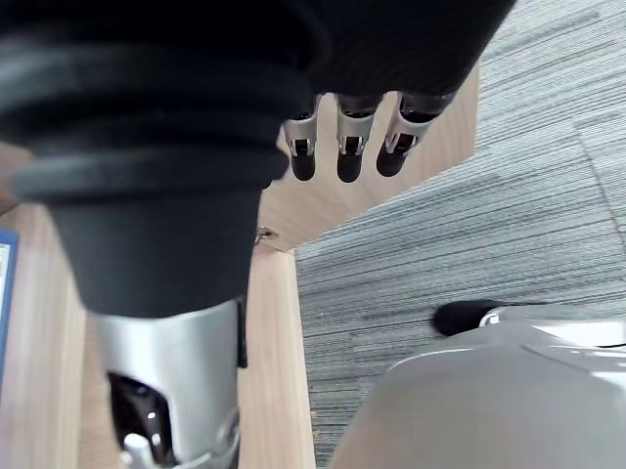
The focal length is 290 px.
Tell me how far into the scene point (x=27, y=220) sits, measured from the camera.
Looks like 367 mm.
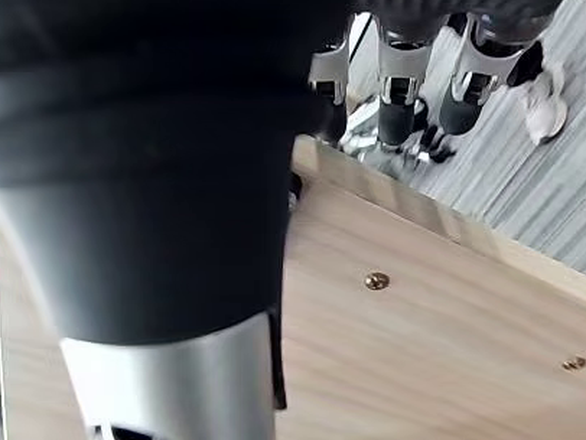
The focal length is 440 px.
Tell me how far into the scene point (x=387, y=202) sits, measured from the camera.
Looks like 135 mm.
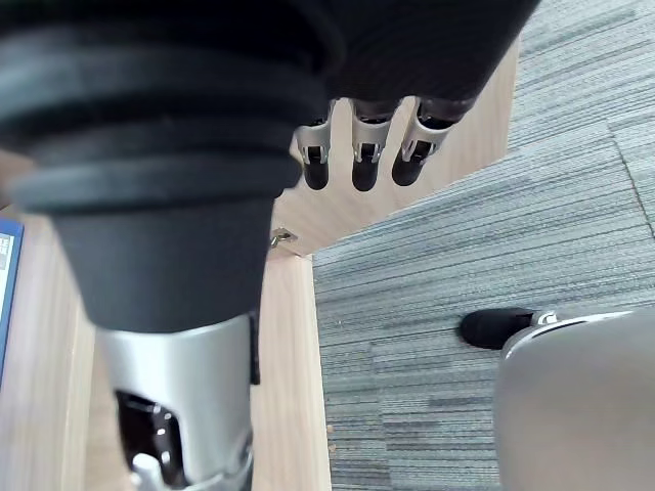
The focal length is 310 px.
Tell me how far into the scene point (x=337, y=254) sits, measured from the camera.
Looks like 703 mm.
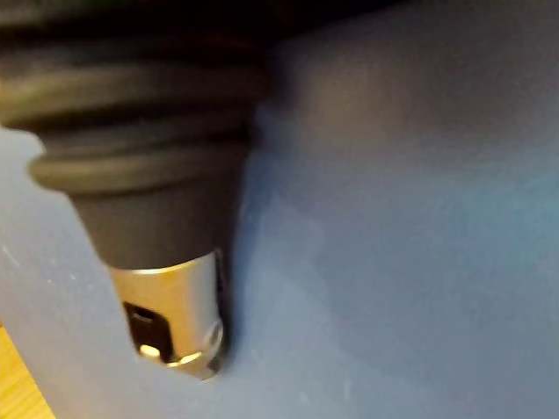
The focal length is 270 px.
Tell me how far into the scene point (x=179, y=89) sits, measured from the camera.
Looks like 65 mm.
